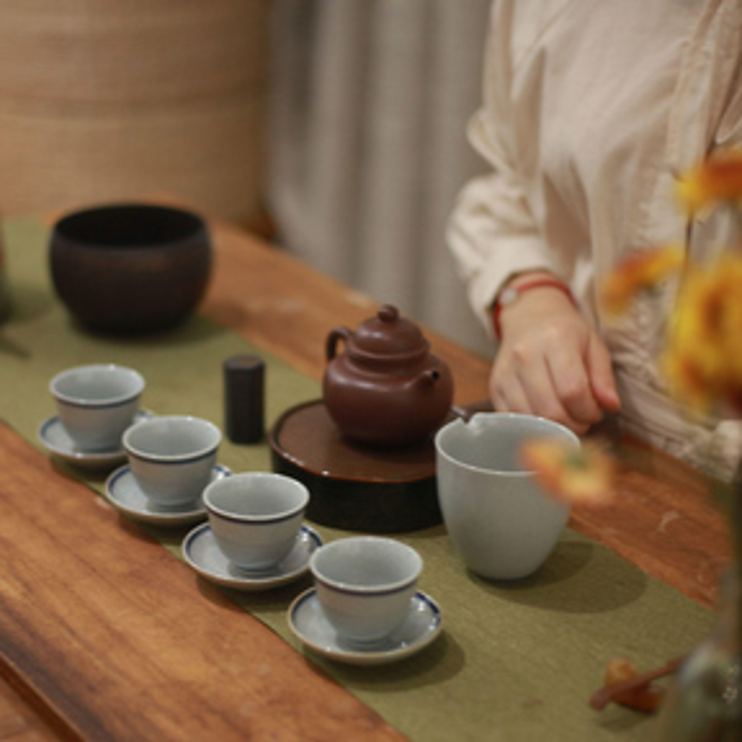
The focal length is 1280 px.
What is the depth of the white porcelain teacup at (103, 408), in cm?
127.0
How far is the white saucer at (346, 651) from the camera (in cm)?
96.5
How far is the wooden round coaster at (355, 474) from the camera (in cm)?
112.9
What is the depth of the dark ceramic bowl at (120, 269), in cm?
153.2
